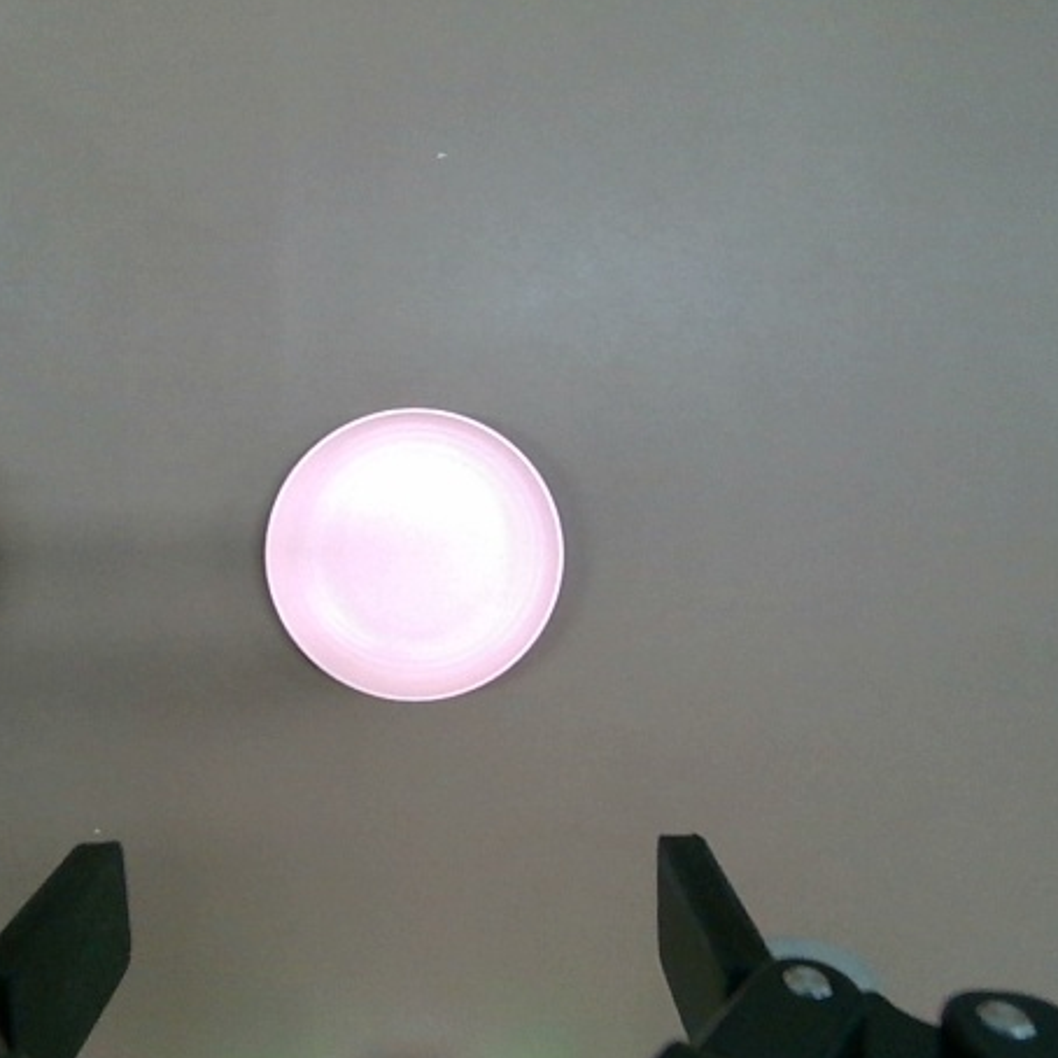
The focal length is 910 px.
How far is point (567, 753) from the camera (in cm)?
64.7
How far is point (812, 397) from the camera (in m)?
0.614
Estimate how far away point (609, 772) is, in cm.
65.0
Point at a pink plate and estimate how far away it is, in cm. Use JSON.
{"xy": [413, 534], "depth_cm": 61.7}
